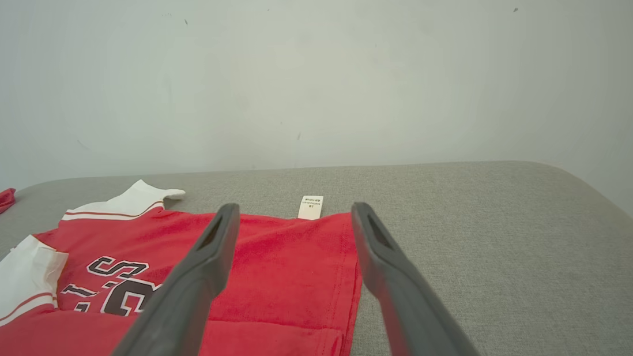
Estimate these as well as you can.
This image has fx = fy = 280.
Which has the larger depth value, the spot at 316,266 or the spot at 257,182?
the spot at 257,182
Measure the spot at 214,106 to the spot at 163,235, straight line. A rough figure will do.
0.35 meters
Estimate how far from the lens the spot at 0,325 is. A rough figure will do.
0.22 meters
depth check: the spot at 355,161 vs the spot at 163,235, which is farther
the spot at 355,161
the camera and the spot at 57,83 more than 0.3 meters apart? Return a boolean.
true
camera to the spot at 214,106 distance pls
A rough figure will do.
0.58 meters
